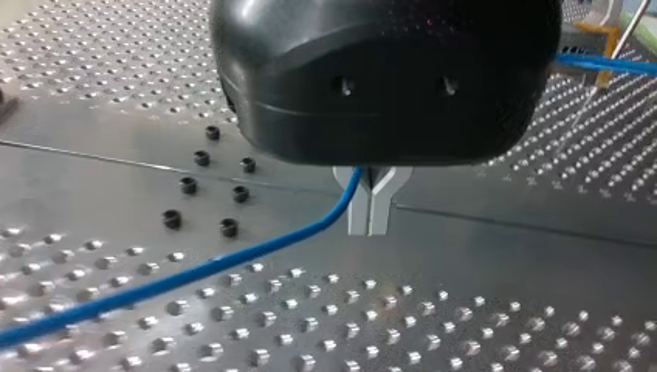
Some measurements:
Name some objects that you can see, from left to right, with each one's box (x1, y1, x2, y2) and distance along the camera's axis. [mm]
- small black screw: [163, 209, 181, 229]; 250 mm
- small black screw: [180, 177, 197, 195]; 274 mm
- small black screw: [194, 150, 211, 167]; 297 mm
- small black screw: [206, 126, 220, 141]; 321 mm
- small black screw: [220, 219, 239, 237]; 253 mm
- small black screw: [232, 186, 249, 203]; 276 mm
- small black screw: [240, 157, 256, 174]; 300 mm
- orange bracket: [575, 22, 621, 88]; 230 mm

